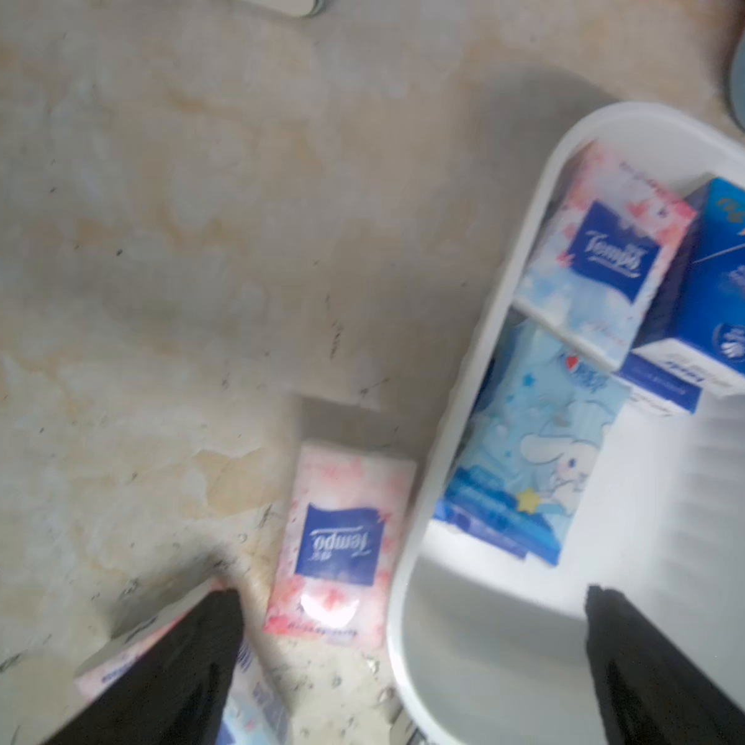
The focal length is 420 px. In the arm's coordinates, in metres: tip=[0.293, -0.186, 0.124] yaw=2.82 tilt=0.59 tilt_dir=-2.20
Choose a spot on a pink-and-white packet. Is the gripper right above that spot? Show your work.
Pink-and-white packet: pixel (343, 539)
Going straight down, the gripper lands at: (384, 519)
Error right in the picture ≈ -0.017 m
Error up in the picture ≈ -0.006 m
Picture right, in the arm's axes = (cos(yaw), sin(yaw)) = (cos(2.82), sin(2.82)) = (-0.949, 0.316)
Picture up, in the arm's axes = (-sin(yaw), cos(yaw)) = (-0.316, -0.949)
Move = error right × picture right + error up × picture up = -0.017 × (-0.949, 0.316) + (-0.006) × (-0.316, -0.949) = (0.018, 0.000) m
New position = tip + move = (0.293, -0.186) + (0.018, 0.000) = (0.311, -0.186) m
Length of the move = √(0.018² + 0.000²) = 0.018 m
Lined up (within 0.02 m)? 0.018 < 0.02, so yes
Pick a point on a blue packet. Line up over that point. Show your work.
Blue packet: pixel (549, 401)
Going straight down, the gripper lands at: (384, 519)
Error right in the picture ≈ 0.057 m
Error up in the picture ≈ 0.046 m
Picture right, in the arm's axes = (cos(yaw), sin(yaw)) = (cos(2.82), sin(2.82)) = (-0.949, 0.316)
Picture up, in the arm's axes = (-sin(yaw), cos(yaw)) = (-0.316, -0.949)
Move = error right × picture right + error up × picture up = 0.057 × (-0.949, 0.316) + 0.046 × (-0.316, -0.949) = (-0.069, -0.026) m
New position = tip + move = (0.293, -0.186) + (-0.069, -0.026) = (0.224, -0.212) m
Length of the move = √((-0.069)² + (-0.026)²) = 0.074 m
Already lined up (within 0.02 m)? 0.074 ≥ 0.02, so no
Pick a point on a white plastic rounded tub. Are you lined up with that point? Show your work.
White plastic rounded tub: pixel (711, 492)
Going straight down, the gripper lands at: (384, 519)
Error right in the picture ≈ 0.174 m
Error up in the picture ≈ 0.003 m
Picture right, in the arm's axes = (cos(yaw), sin(yaw)) = (cos(2.82), sin(2.82)) = (-0.949, 0.316)
Picture up, in the arm's axes = (-sin(yaw), cos(yaw)) = (-0.316, -0.949)
Move = error right × picture right + error up × picture up = 0.174 × (-0.949, 0.316) + 0.003 × (-0.316, -0.949) = (-0.166, 0.052) m
New position = tip + move = (0.293, -0.186) + (-0.166, 0.052) = (0.127, -0.134) m
Length of the move = √((-0.166)² + 0.052²) = 0.174 m
Lined up (within 0.02 m)? 0.174 ≥ 0.02, so no
